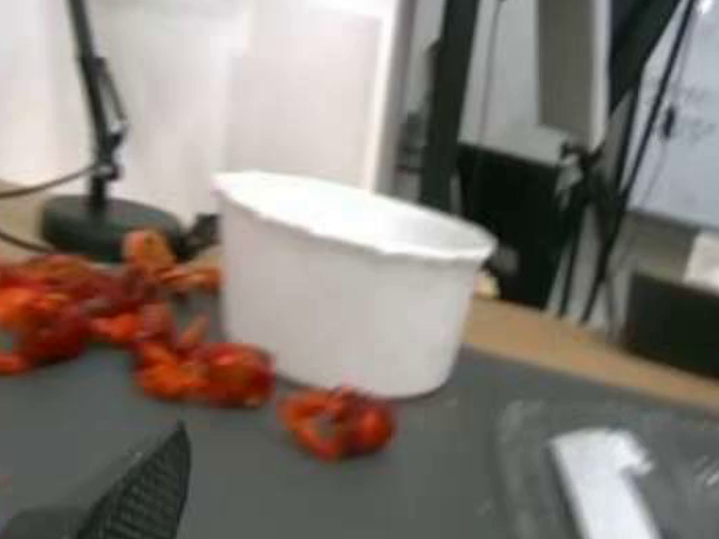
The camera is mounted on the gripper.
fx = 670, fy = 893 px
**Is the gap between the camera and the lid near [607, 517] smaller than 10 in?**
No.

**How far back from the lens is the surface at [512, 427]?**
Approximately 45.6 cm.

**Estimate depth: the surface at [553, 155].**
Approximately 269.8 cm.

